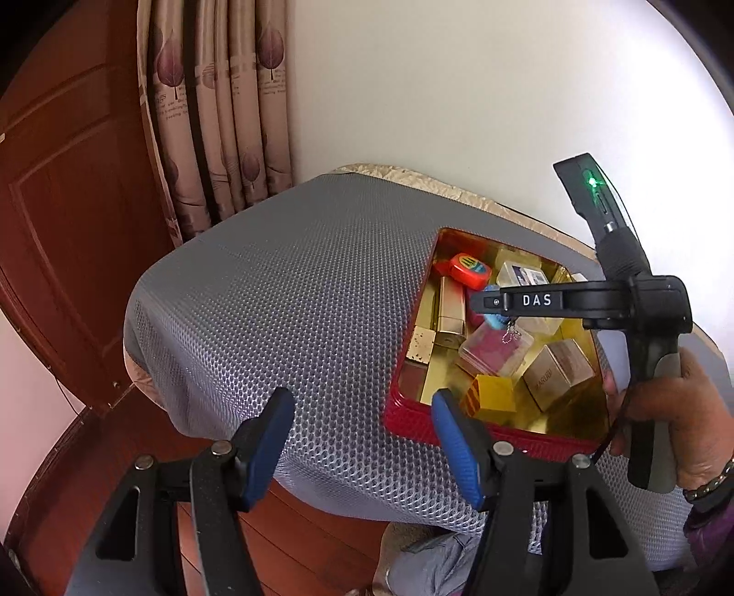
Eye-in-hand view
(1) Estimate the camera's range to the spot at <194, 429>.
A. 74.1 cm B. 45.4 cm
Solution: B
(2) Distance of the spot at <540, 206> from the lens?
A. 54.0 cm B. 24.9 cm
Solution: A
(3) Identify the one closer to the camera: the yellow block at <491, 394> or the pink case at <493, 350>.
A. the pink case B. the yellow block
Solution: B
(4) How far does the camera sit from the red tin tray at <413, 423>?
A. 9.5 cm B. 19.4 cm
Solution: B
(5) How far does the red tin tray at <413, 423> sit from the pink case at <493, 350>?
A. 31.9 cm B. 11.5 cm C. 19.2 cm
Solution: B
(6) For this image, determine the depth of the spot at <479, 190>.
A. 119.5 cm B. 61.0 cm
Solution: B
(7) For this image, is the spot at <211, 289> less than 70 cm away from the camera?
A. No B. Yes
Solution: B
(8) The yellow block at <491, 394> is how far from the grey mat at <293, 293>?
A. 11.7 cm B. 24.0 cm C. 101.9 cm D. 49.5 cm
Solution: B
